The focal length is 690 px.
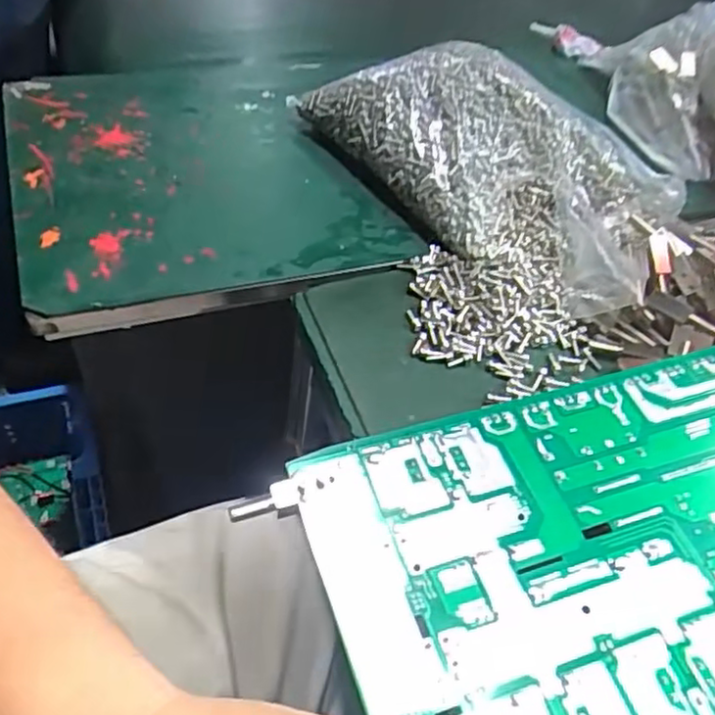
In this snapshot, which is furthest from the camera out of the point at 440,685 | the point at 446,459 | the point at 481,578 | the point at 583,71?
the point at 583,71

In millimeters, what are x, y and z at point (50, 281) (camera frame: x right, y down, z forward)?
(-207, -51, 468)

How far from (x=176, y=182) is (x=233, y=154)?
0.198 feet

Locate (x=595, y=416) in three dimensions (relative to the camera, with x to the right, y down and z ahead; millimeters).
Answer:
(132, 33, 385)

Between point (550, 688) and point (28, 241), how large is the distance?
434 millimetres

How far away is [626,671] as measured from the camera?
0.301m

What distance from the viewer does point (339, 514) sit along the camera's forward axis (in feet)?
1.119

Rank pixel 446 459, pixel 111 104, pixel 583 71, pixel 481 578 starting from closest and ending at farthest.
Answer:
pixel 481 578
pixel 446 459
pixel 111 104
pixel 583 71

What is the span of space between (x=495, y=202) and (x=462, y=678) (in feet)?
1.121

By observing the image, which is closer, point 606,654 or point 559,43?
point 606,654

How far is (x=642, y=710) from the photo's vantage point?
0.959 ft

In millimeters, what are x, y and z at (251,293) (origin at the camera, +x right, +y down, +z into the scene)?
(-75, -45, 488)

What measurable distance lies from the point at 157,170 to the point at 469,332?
28.1 centimetres

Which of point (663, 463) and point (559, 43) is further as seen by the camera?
point (559, 43)

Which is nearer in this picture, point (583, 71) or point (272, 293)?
point (272, 293)

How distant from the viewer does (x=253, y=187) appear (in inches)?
21.79

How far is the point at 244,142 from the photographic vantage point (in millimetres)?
585

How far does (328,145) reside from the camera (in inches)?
23.33

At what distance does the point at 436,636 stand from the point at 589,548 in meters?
0.088

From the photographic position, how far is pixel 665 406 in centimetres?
39.0

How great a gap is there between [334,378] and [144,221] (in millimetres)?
190

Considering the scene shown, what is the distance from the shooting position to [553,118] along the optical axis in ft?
1.753

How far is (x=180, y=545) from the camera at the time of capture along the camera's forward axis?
0.504 metres
